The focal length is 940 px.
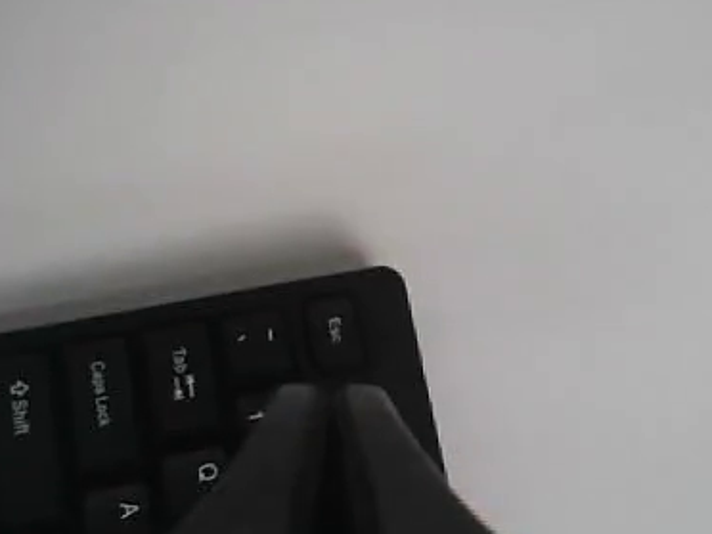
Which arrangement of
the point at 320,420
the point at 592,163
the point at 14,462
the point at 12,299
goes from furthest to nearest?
the point at 592,163 → the point at 12,299 → the point at 14,462 → the point at 320,420

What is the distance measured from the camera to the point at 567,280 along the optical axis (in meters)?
0.259

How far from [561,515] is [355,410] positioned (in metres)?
0.156

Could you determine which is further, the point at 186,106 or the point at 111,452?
the point at 186,106

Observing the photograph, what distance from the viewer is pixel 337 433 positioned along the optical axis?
0.102 m

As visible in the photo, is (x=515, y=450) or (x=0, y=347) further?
(x=515, y=450)

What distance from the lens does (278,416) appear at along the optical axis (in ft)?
0.348

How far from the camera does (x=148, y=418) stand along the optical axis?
0.732 feet

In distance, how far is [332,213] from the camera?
0.850 ft

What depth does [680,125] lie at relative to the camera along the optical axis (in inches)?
10.65

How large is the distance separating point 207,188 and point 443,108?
0.070 metres

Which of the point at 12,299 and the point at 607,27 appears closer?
the point at 12,299

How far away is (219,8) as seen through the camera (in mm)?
269

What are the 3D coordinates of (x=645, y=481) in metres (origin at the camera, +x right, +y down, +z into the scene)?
(0.075, 0.055, 0.249)

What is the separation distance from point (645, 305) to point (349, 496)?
0.614 ft

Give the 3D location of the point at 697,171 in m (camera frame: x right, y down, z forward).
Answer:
(0.095, -0.027, 0.268)

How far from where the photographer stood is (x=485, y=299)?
0.257 m

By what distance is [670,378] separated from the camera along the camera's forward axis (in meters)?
0.255

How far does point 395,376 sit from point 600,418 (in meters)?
0.060

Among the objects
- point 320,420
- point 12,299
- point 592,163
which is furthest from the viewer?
point 592,163

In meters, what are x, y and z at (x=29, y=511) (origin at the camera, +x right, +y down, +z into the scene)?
(-0.075, 0.056, 0.216)

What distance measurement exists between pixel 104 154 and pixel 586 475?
15.5cm

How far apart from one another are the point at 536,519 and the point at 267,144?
0.123m
